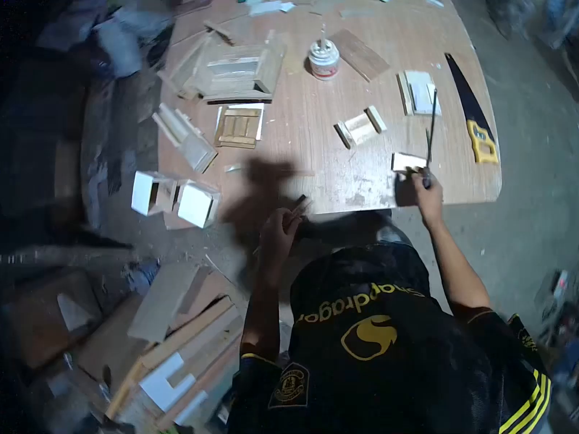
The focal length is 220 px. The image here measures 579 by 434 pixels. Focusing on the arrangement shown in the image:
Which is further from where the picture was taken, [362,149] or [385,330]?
[362,149]

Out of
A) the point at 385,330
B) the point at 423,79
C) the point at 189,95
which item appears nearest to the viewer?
the point at 385,330

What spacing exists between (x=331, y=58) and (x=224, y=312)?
5.286 feet

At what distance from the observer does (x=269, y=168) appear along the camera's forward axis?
64.3 centimetres

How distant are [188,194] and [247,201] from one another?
0.618 feet

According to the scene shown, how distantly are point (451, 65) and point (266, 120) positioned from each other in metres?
0.658

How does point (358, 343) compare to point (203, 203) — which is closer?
point (358, 343)

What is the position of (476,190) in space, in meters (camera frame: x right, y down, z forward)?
(0.584, -0.091, 0.518)

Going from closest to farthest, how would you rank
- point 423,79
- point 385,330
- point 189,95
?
point 385,330
point 423,79
point 189,95

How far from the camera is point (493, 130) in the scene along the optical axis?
465mm

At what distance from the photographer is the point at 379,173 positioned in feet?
1.925

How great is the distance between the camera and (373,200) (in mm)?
602

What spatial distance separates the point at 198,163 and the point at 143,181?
0.177m

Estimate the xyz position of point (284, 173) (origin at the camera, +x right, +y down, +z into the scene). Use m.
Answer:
(-0.015, -0.125, 0.637)

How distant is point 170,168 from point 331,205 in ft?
1.920

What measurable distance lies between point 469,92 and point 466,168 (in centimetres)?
28.0

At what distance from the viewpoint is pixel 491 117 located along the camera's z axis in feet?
1.506

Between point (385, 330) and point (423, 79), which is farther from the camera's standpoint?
point (423, 79)

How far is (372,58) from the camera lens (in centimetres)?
51.4

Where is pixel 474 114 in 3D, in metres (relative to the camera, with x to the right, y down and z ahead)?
(0.580, -0.348, 0.476)

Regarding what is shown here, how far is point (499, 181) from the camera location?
1.622 ft

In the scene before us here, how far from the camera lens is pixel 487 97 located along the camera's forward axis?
44.9cm

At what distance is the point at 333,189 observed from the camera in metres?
0.621
